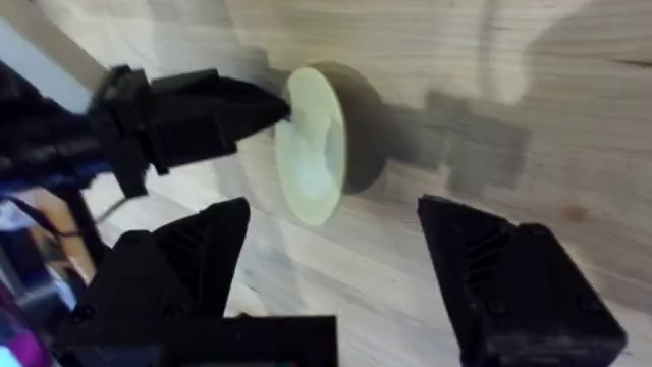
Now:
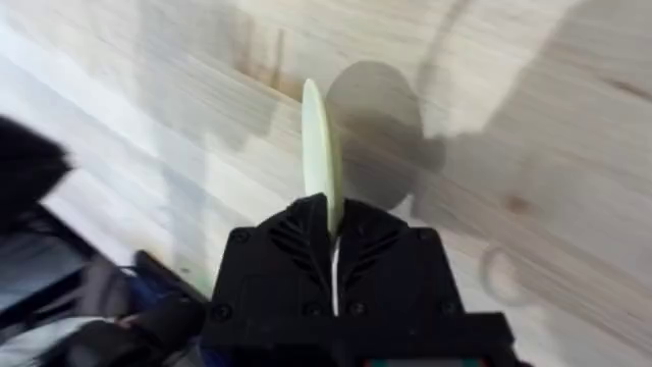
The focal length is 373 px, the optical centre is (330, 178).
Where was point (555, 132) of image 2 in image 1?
[589, 128]
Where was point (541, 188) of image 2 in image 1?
[595, 190]
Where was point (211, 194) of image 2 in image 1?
[284, 253]
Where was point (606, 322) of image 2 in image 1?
out of view
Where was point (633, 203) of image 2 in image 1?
out of view
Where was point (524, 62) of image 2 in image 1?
[529, 68]
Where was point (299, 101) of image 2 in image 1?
[332, 155]
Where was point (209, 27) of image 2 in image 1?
hidden
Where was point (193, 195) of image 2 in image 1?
[270, 256]
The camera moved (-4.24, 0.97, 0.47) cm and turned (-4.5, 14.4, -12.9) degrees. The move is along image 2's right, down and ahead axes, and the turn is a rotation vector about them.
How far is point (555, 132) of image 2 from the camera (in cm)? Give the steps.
Same point in image 1: (589, 128)
Lens distortion: small
Corrected for the turn = (589, 128) rotated by (4.5, -14.4, 12.9) degrees = (477, 149)
Disparity in x = 477 − 555 = -78 px
Pixels from centre = 477 − 330 = 147 px
Depth = (focal length × move right − pixels from centre × move ahead) / disparity = (373 × (-4.24) − 147 × 0.47) / (-78) = (-1581.52 − 69.09) / (-78) = -1650.61 / (-78) = 21.2 cm
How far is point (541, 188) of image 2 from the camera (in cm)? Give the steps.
Same point in image 1: (595, 190)
Lens distortion: small
Corrected for the turn = (595, 190) rotated by (4.5, -14.4, 12.9) degrees = (468, 203)
Disparity in x = 468 − 541 = -73 px
Pixels from centre = 468 − 330 = 138 px
Depth = (focal length × move right − pixels from centre × move ahead) / disparity = (373 × (-4.24) − 138 × 0.47) / (-73) = (-1581.52 − 64.86) / (-73) = -1646.38 / (-73) = 22.6 cm
